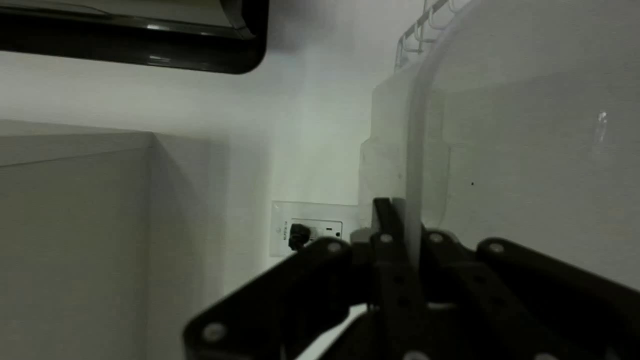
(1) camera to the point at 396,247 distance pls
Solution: The camera is 123 millimetres from the point at 396,247.
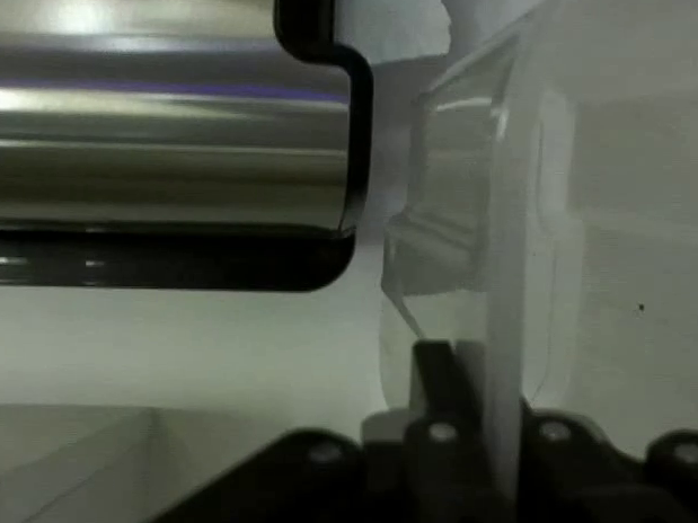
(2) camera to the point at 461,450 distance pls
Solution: The camera is 123 millimetres from the point at 461,450.
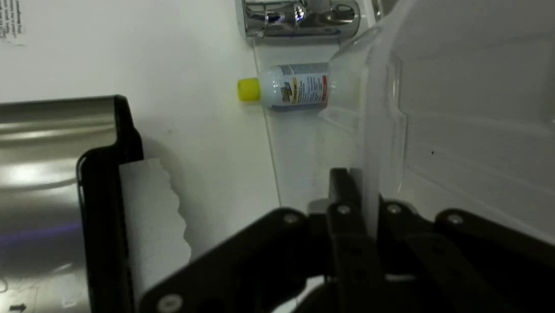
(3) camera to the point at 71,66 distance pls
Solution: The camera is 501 millimetres from the point at 71,66.
